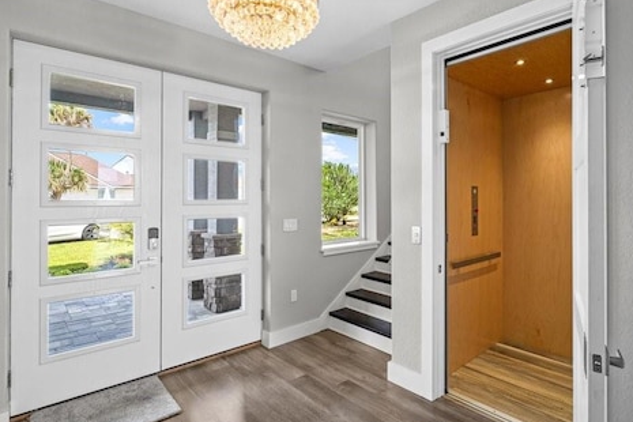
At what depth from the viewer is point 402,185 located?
268cm

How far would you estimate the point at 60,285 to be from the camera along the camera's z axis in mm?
2621

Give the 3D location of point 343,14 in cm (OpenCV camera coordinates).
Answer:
(21, -145, 258)

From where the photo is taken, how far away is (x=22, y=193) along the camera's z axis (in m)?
2.47

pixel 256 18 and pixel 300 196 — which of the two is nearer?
pixel 256 18

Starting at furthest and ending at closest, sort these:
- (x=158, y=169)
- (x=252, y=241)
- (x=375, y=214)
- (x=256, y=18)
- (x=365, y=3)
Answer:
(x=375, y=214) > (x=252, y=241) > (x=158, y=169) > (x=365, y=3) > (x=256, y=18)

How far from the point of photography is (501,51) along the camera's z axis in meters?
2.22

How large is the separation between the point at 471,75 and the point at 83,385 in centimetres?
364

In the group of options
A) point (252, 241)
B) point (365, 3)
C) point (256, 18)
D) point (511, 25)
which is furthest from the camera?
point (252, 241)

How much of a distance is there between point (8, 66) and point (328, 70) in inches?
99.0

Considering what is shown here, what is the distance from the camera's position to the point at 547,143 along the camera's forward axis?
305 cm

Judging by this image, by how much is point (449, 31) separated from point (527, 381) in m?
2.60

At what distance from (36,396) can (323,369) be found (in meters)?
1.89

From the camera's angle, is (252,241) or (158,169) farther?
(252,241)

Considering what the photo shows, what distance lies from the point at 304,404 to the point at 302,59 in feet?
9.50

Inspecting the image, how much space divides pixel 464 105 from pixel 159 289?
287 cm

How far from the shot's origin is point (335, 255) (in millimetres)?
4050

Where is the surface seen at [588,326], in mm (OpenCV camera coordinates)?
(755, 318, 965)

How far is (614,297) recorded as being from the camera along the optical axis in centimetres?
159

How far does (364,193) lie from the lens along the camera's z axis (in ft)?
15.3

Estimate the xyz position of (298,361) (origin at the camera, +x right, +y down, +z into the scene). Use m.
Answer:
(-0.13, 1.26, 3.18)

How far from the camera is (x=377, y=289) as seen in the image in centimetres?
411
